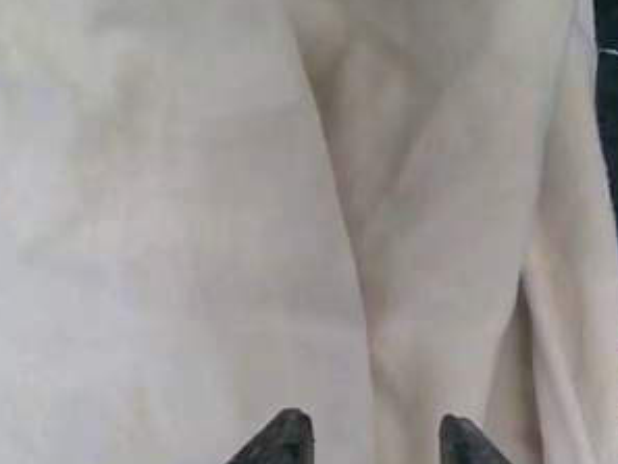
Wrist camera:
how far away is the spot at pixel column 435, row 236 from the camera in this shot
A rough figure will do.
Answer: It's about 0.18 meters away.
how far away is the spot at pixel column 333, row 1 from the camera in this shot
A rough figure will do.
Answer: It's about 0.18 meters away.
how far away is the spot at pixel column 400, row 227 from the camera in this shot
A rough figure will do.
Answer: It's about 0.18 meters away.
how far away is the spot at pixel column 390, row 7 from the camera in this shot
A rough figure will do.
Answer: It's about 0.17 meters away.
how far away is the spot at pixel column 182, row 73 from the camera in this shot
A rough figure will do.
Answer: It's about 0.18 meters away.
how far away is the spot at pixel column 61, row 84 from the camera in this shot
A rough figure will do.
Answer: It's about 0.19 meters away.
